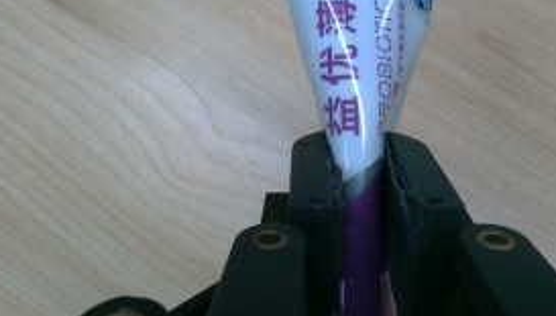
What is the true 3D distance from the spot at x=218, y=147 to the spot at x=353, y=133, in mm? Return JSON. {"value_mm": 116}
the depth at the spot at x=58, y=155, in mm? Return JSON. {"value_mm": 204}
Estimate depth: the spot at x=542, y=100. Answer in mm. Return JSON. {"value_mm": 185}
